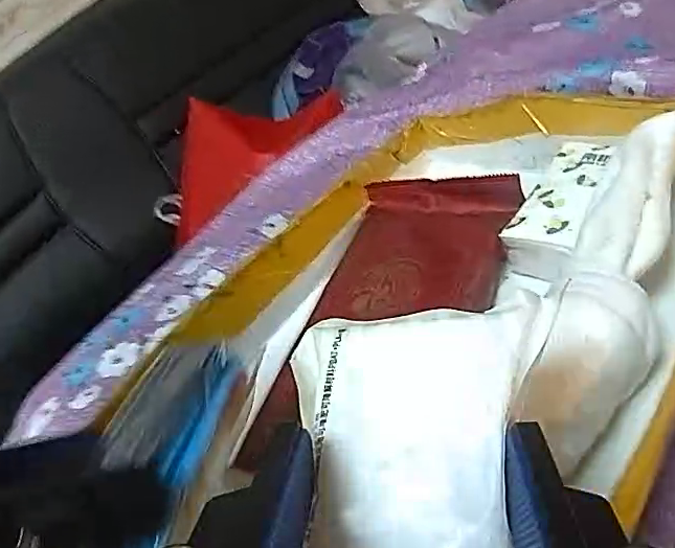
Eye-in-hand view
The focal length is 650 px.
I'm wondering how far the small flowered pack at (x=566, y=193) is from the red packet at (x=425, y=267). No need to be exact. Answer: They're about 7 centimetres apart.
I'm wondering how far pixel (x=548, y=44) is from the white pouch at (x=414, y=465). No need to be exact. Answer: They're about 37 centimetres apart.
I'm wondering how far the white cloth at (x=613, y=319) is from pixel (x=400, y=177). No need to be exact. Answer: They're about 18 centimetres apart.
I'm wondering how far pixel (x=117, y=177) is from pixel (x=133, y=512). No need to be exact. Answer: They're about 100 centimetres apart.
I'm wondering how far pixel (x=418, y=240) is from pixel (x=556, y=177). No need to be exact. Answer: They're about 7 centimetres apart.
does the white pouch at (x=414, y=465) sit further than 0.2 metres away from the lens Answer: no
